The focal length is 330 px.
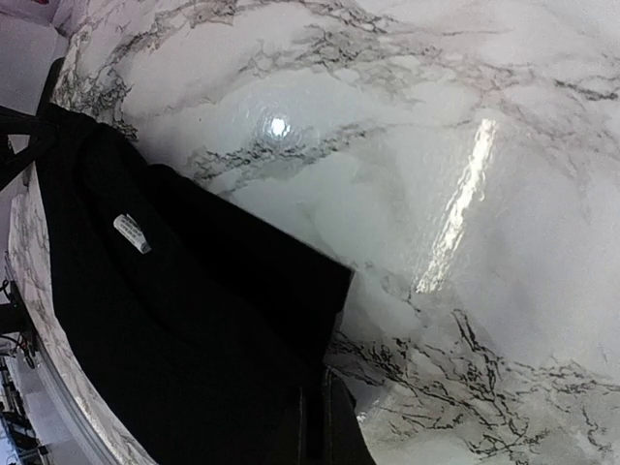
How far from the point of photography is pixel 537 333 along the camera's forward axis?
110 millimetres

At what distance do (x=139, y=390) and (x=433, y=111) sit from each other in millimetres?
274

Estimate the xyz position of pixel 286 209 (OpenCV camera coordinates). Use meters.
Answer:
(-0.008, -0.010, 0.171)

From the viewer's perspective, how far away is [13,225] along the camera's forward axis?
53.5 centimetres

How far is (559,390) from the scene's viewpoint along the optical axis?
10.2 cm

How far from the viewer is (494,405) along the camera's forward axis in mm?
117

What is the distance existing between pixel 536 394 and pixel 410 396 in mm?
59

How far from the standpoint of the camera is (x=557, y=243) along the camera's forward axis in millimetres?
106

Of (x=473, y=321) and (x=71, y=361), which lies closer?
(x=473, y=321)

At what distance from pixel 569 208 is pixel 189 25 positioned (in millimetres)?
268

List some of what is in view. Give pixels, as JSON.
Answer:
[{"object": "cloth", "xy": [194, 320]}]

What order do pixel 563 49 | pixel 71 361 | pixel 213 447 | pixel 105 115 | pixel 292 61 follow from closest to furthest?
pixel 563 49, pixel 292 61, pixel 213 447, pixel 105 115, pixel 71 361

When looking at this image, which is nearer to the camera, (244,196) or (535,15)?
(535,15)

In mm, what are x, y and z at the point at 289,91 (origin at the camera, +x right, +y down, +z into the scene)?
(-7, -74, 169)

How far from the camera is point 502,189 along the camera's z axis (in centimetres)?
11.8

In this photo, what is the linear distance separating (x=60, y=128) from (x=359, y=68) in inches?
8.94

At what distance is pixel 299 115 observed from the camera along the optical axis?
0.544ft

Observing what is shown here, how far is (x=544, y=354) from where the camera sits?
107 mm
